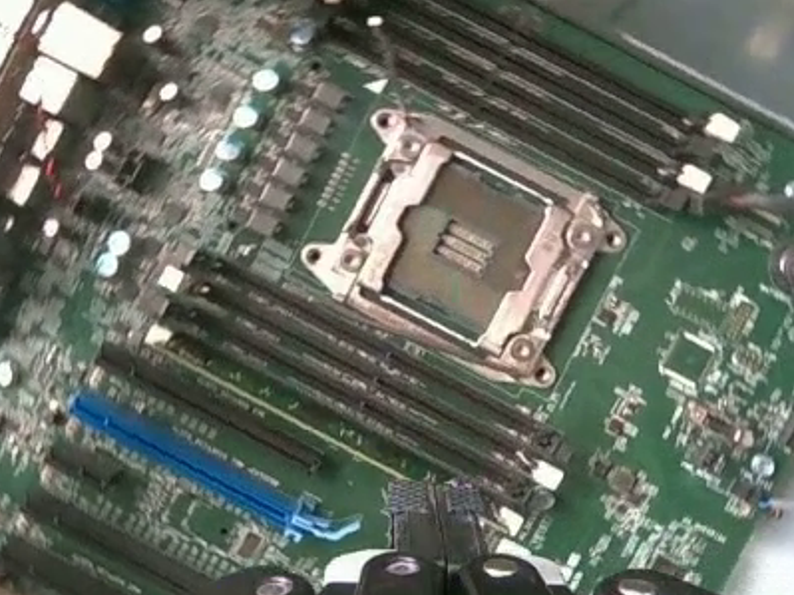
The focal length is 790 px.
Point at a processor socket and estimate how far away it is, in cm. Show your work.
Position in the image: (464, 247)
Edges: (361, 197), (568, 300)
Span in pixels = √((568 − 361)² + (300 − 197)²) = 231 px
Physical span ≈ 8.3 cm
Distance = focal length × physical span ÷ span in pixels = 790 × 8.3 ÷ 231 = 28.4 cm
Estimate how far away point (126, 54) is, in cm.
27.5
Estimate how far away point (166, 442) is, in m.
0.282
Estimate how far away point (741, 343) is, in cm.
28.7
